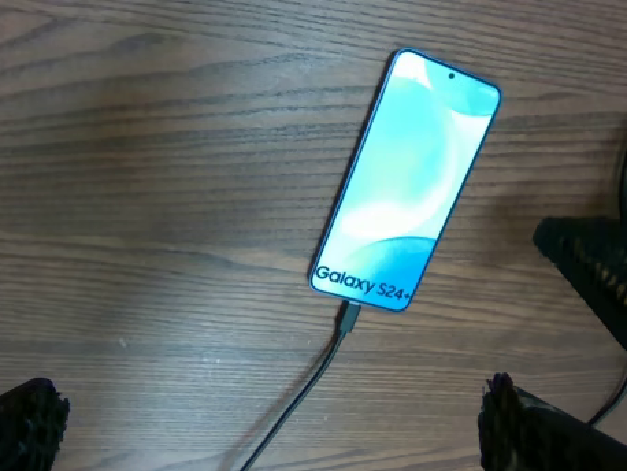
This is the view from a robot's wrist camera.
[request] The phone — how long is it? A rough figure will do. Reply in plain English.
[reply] From one end to the other, the phone is roughly 16 centimetres.
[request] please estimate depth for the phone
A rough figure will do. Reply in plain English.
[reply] From where the picture was taken, the phone is about 27 centimetres away.
